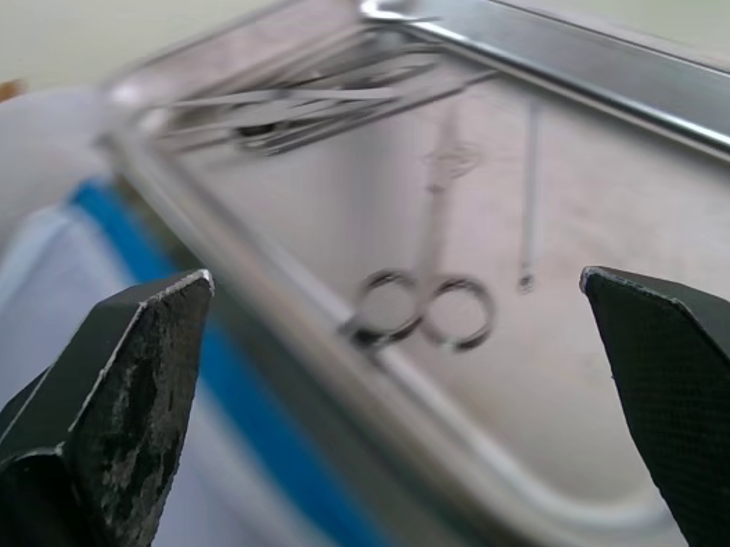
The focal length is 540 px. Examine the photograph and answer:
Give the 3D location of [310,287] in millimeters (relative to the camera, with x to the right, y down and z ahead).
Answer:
(-20, 5, 196)

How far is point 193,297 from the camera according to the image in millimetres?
92

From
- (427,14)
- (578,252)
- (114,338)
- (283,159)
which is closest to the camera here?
(114,338)

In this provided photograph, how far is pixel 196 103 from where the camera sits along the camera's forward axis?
11.06 inches

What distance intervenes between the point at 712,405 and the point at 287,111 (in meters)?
0.24

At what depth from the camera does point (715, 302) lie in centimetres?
7.5

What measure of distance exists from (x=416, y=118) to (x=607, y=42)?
92mm

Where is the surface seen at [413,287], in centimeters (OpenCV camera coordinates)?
(1.7, 0.5, 19.6)

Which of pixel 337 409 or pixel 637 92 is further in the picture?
pixel 637 92

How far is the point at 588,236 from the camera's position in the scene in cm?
20.9

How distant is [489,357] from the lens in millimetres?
174

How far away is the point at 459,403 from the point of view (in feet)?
0.53

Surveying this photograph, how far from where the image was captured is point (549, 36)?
264mm

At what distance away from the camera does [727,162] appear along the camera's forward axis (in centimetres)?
21.8

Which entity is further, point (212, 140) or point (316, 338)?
point (212, 140)

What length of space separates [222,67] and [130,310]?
0.27 metres

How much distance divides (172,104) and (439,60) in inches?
5.82

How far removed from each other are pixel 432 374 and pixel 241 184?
0.13 m

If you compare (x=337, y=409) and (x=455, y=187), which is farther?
(x=455, y=187)

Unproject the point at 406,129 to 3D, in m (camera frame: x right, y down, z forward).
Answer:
(0.020, -0.071, 0.263)

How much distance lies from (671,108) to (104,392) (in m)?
0.25

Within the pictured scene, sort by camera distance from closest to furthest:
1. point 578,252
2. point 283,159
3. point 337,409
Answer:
point 337,409 < point 578,252 < point 283,159

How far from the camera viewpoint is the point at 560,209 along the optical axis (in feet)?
0.72
